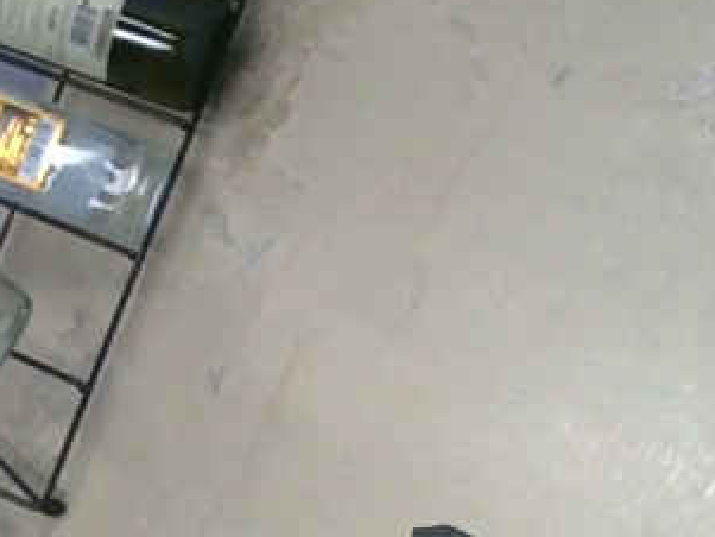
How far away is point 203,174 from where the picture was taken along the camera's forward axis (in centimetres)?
63.0

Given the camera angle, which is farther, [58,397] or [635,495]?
[58,397]

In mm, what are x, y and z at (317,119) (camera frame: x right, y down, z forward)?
(-24, -81, 574)

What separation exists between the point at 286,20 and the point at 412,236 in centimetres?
18.8

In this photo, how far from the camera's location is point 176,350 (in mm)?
597

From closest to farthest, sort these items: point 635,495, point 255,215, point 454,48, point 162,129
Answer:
point 635,495, point 454,48, point 255,215, point 162,129

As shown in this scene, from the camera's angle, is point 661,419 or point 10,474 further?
point 10,474

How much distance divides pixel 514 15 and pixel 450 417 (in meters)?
0.188

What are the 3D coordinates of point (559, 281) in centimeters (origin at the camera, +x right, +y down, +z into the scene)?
(7.8, 0.5, 44.5)

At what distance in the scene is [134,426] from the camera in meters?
0.604

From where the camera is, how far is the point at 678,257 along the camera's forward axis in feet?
1.367

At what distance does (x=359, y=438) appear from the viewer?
489 mm

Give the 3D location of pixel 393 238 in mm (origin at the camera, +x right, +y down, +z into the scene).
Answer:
(14, -14, 513)

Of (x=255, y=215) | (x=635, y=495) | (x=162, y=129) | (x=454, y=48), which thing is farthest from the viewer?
(x=162, y=129)

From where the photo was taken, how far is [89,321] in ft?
2.182

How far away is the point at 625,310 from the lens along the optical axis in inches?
16.65

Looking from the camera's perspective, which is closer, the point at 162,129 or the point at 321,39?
the point at 321,39

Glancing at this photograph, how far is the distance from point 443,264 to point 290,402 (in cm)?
10.5

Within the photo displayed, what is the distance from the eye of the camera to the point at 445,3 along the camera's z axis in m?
0.536

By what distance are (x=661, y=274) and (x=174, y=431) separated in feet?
0.925

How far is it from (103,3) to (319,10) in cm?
12.4

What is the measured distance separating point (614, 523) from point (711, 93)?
0.544ft

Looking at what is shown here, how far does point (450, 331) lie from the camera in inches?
18.65
